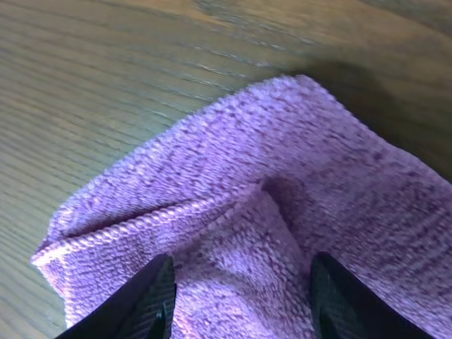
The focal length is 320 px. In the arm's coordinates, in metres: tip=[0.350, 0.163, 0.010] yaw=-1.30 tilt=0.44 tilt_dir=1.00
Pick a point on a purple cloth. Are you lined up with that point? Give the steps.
Purple cloth: pixel (268, 184)
Going straight down, the gripper lands at: (242, 270)
Gap right in the image ≈ 0.006 m
Gap up in the image ≈ 0.026 m
Image right, in the arm's axes = (cos(yaw), sin(yaw)) = (cos(-1.30), sin(-1.30)) = (0.267, -0.964)
Image up, in the arm's axes = (-sin(yaw), cos(yaw)) = (0.964, 0.267)
Move = gap right × image right + gap up × image up = 0.006 × (0.267, -0.964) + 0.026 × (0.964, 0.267) = (0.027, 0.001) m
Target = tip + move = (0.350, 0.163) + (0.027, 0.001) = (0.377, 0.164) m
Length of the move = √(0.027² + 0.001²) = 0.027 m
Lined up (within 0.02 m)? 0.027 ≥ 0.02, so no
